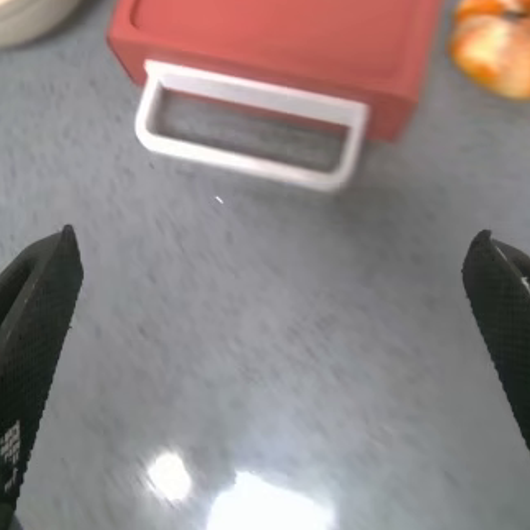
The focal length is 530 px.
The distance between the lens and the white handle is 34.6 centimeters.
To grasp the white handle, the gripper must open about 5.7 centimeters.
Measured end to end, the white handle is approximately 15.1 centimeters.
